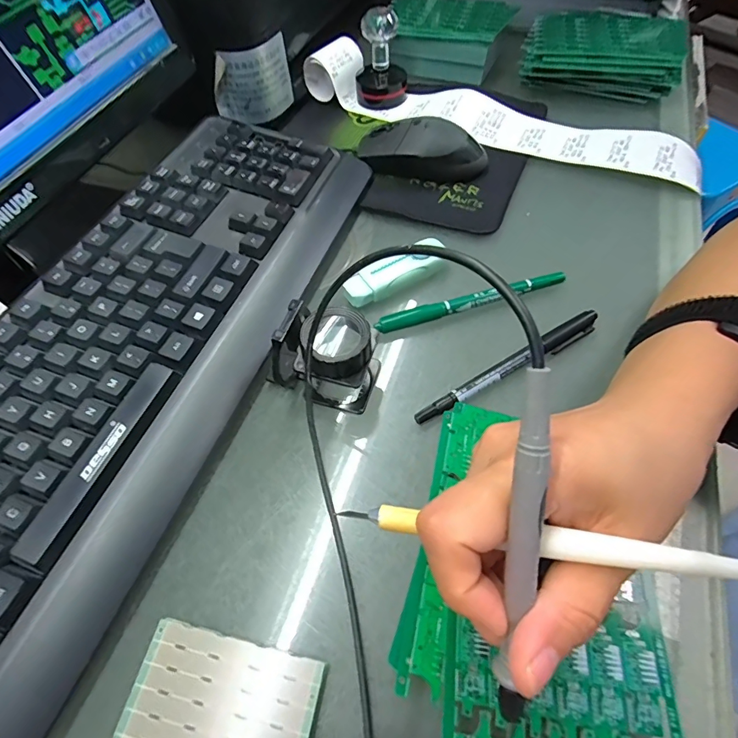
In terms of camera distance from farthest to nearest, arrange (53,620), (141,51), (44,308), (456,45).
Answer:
1. (456,45)
2. (141,51)
3. (44,308)
4. (53,620)

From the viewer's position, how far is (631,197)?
0.353 meters

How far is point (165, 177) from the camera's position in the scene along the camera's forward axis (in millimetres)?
335

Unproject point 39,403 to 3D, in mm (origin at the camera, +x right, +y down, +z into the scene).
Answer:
(-182, 19, 235)

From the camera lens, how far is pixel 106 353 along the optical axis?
253 mm

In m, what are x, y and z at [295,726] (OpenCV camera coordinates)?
(-0.031, 0.149, 0.178)

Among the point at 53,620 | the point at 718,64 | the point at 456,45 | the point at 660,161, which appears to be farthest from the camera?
the point at 718,64

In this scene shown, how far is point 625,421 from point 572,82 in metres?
0.427

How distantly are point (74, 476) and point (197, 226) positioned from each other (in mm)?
189

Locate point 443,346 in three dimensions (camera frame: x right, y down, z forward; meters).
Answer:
(0.051, -0.015, 0.290)

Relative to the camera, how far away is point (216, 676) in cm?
18.9

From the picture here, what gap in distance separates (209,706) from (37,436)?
159mm

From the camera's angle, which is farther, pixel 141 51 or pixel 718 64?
pixel 718 64

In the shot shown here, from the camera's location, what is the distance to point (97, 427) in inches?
9.12

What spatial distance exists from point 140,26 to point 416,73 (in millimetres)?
280

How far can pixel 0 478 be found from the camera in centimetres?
21.4

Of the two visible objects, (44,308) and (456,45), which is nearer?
(44,308)

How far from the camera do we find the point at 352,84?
453mm

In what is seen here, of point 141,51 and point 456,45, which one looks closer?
point 141,51

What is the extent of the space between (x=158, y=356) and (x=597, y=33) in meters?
0.535

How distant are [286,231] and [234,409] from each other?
14.3 centimetres

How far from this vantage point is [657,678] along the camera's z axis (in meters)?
0.168

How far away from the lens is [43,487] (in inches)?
8.38
